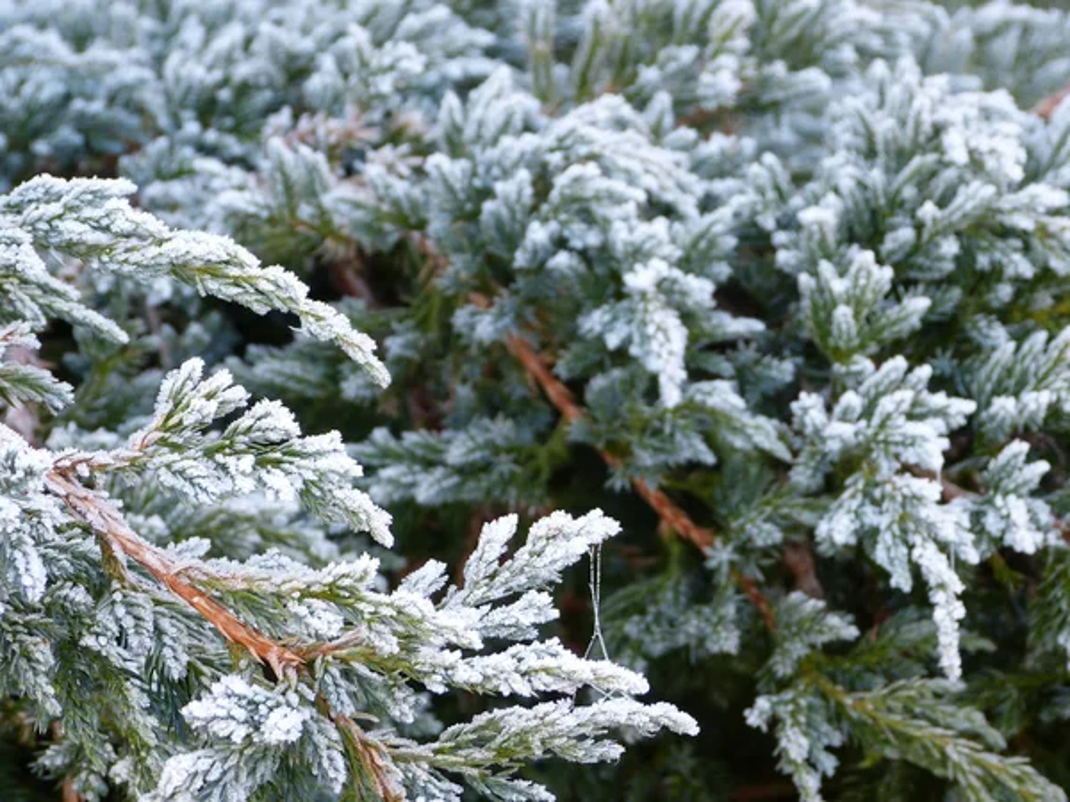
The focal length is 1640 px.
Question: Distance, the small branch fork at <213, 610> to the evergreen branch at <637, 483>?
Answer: 217 mm.

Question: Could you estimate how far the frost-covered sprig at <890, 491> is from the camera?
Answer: 548 mm.

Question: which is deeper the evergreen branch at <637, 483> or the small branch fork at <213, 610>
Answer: The evergreen branch.

